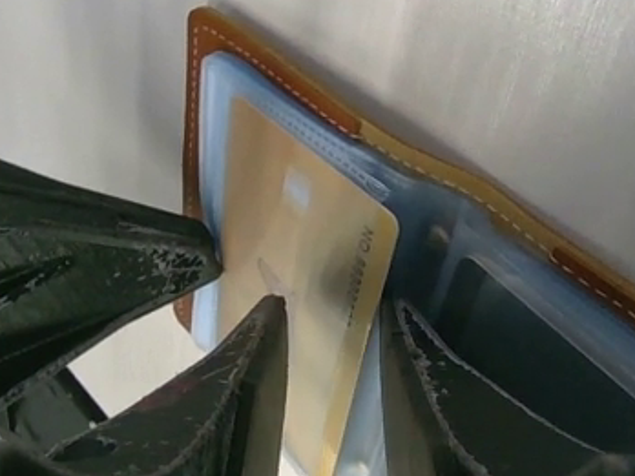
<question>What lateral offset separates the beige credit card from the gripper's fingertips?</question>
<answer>Around 0.5cm to the left.</answer>
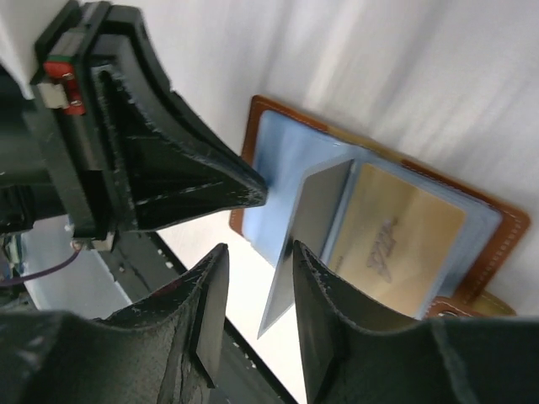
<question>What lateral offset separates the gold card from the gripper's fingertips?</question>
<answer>Around 6.6cm to the right.</answer>
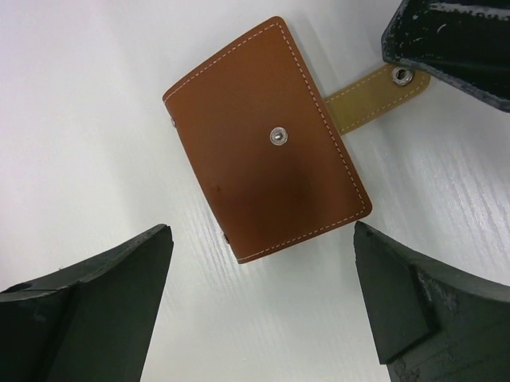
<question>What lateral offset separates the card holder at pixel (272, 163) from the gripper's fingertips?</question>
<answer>Around 0.5cm to the right.</answer>
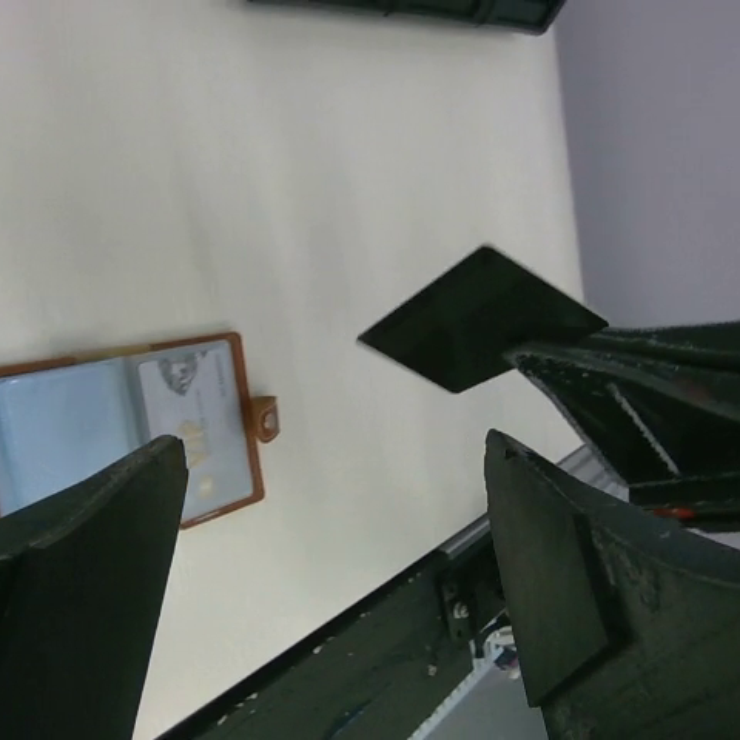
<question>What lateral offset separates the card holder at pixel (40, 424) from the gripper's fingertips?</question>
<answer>Around 13.5cm to the left.</answer>
